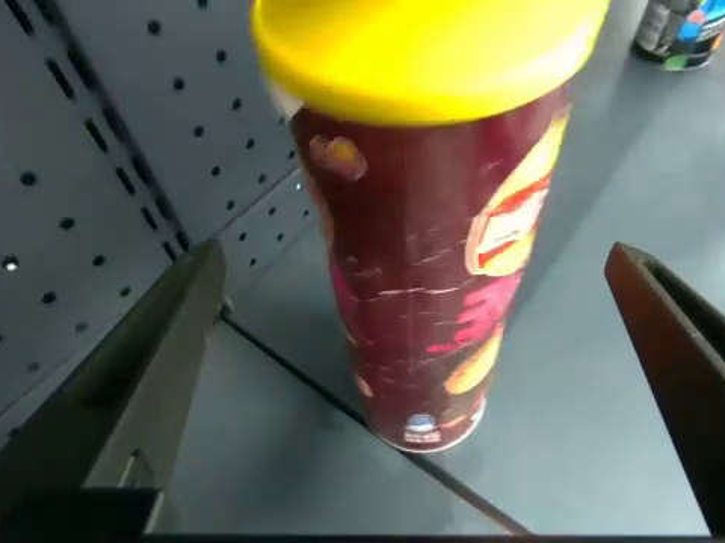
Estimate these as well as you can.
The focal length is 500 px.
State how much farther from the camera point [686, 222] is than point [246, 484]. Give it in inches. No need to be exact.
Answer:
3 inches more distance.
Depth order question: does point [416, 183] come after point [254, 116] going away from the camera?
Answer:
No
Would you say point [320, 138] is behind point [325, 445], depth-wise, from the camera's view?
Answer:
No
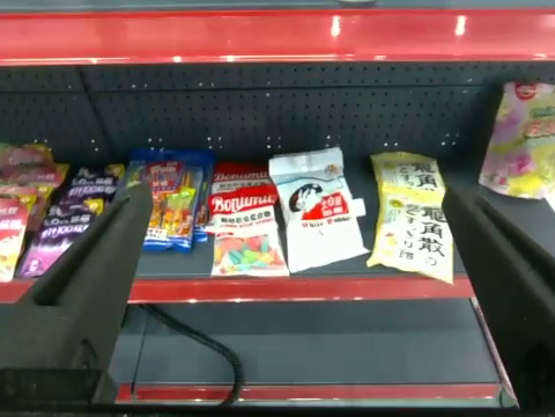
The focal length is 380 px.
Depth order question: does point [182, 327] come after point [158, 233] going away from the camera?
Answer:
Yes
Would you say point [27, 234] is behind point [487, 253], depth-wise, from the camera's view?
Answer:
Yes
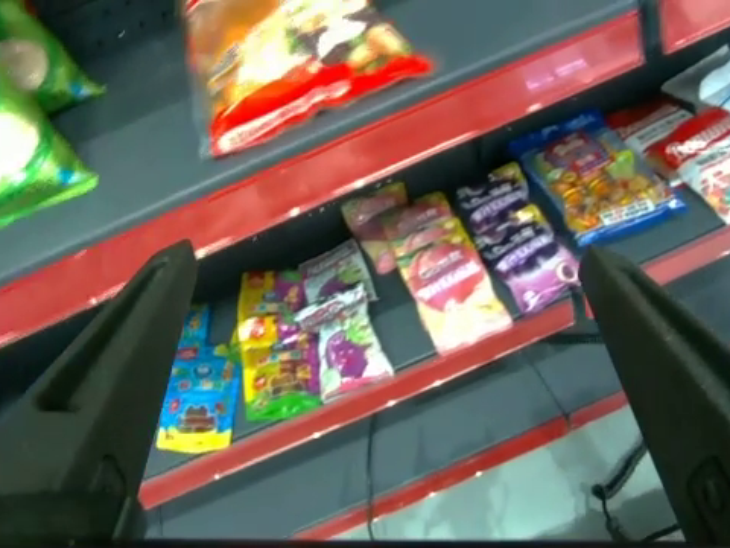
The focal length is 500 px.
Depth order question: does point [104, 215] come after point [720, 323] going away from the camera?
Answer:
No
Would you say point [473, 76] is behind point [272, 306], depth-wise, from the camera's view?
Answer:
No
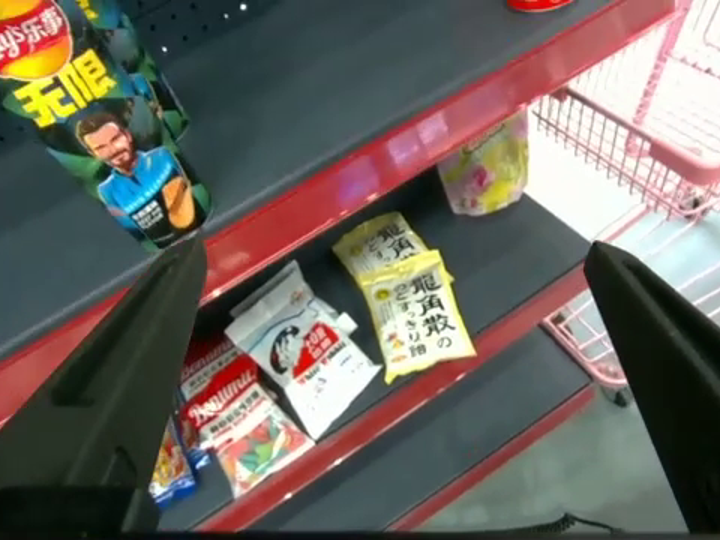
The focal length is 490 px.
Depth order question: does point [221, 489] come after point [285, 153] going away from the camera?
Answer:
Yes
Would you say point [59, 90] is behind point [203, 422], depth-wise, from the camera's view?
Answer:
No
